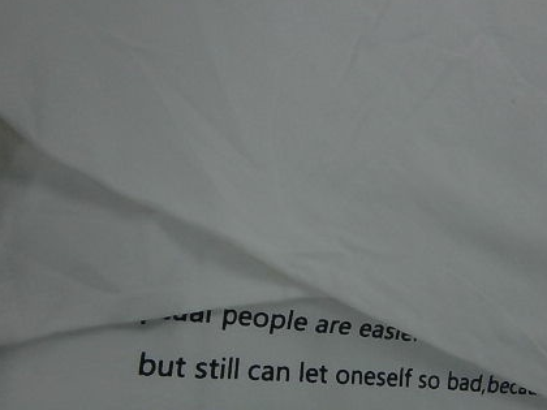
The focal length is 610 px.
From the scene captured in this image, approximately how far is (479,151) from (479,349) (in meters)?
0.107

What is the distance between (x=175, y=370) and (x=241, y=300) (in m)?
0.039

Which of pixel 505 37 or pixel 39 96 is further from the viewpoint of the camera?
pixel 505 37

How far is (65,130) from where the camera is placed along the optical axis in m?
0.251

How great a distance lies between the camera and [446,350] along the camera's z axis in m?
0.291

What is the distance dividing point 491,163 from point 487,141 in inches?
0.50

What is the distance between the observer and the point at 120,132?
0.259 m

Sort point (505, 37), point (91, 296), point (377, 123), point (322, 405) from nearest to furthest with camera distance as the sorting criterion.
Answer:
1. point (91, 296)
2. point (322, 405)
3. point (377, 123)
4. point (505, 37)

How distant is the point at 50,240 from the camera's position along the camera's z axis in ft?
0.785

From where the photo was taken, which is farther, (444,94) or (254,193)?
(444,94)

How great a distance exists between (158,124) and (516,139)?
0.658 feet

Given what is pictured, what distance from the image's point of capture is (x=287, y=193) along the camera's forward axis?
10.98 inches

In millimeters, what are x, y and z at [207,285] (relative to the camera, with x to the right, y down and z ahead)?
(-28, 34, 258)

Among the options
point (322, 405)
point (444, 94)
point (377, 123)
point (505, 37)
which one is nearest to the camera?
point (322, 405)

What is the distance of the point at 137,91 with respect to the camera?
0.266 m

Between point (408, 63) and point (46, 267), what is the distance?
0.205m

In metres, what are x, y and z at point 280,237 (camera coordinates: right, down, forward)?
(0.003, 0.015, 0.273)

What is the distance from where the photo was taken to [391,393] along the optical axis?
0.915 ft

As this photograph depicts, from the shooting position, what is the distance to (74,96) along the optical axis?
25.6 cm

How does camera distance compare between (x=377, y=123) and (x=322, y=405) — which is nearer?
(x=322, y=405)

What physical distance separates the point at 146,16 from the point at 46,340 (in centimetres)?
14.3

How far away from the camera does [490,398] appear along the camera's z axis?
0.977 feet

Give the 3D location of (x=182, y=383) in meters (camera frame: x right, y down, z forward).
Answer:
(-0.037, 0.073, 0.247)
